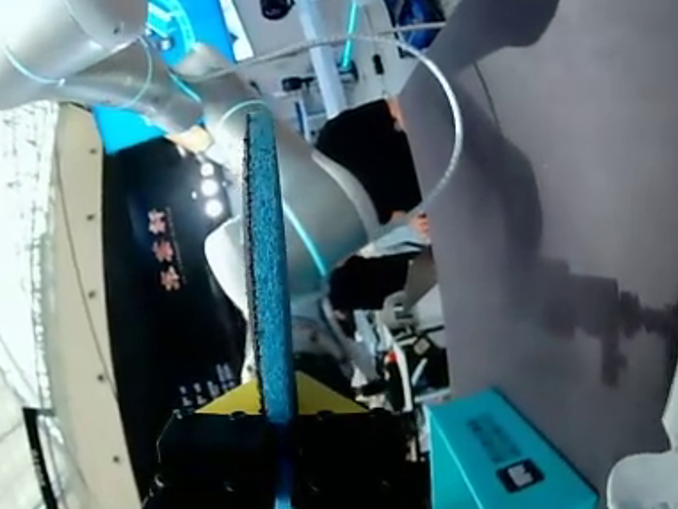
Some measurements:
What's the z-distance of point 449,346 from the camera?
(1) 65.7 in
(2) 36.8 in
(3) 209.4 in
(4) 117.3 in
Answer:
(2) 36.8 in
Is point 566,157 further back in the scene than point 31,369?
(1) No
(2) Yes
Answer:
(1) No
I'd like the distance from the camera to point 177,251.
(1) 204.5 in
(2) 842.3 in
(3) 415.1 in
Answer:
(1) 204.5 in
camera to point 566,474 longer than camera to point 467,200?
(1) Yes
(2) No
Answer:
(2) No
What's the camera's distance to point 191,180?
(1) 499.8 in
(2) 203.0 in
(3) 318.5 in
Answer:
(2) 203.0 in
